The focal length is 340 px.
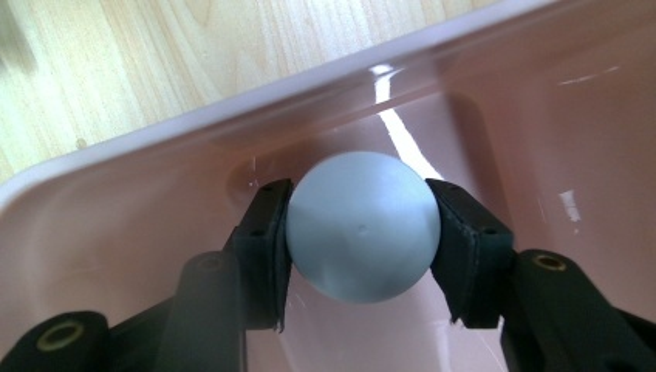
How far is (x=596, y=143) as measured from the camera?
175 mm

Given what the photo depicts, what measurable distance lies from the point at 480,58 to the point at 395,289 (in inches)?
5.42

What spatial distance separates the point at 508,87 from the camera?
0.172 meters

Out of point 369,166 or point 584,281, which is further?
point 369,166

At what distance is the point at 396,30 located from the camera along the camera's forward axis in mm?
170

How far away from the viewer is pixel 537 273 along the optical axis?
0.065 metres

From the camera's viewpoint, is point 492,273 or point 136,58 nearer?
point 492,273

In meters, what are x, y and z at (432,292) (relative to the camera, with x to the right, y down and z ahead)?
(0.059, 0.060, 0.190)

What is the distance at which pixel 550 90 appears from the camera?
0.172 metres

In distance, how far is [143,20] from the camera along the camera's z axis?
0.172 metres

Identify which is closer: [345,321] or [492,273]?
[492,273]

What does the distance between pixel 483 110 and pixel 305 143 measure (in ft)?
0.310

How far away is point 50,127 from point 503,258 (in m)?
0.223

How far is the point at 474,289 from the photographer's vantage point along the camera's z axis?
7.4 cm

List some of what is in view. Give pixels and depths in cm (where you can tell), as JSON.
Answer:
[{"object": "pink box", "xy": [141, 250]}, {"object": "pale blue ball", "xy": [364, 228], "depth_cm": 8.4}]

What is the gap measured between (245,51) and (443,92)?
0.105 m

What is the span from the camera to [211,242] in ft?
0.614

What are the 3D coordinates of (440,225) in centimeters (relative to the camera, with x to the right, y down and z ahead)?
(3.0, 1.0, 8.8)
